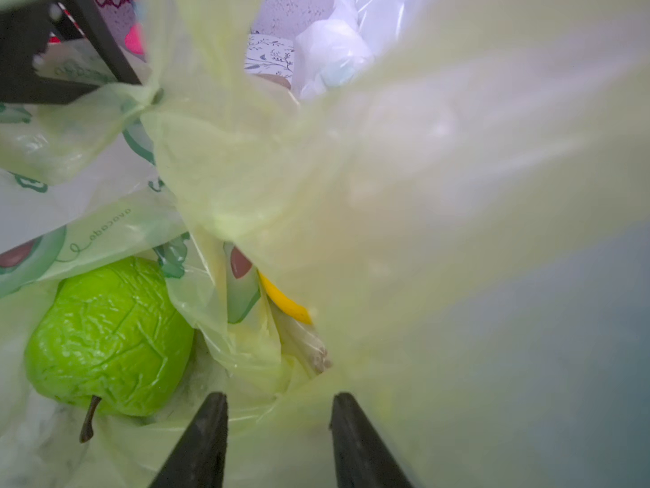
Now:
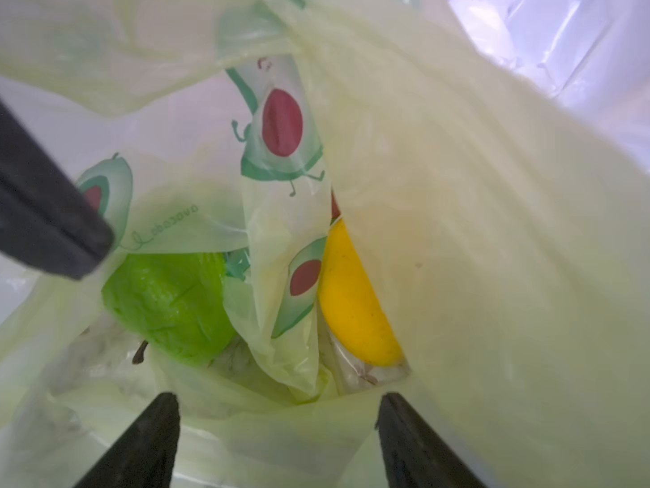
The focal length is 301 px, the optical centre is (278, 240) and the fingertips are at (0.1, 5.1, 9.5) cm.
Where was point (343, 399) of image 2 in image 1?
[313, 380]
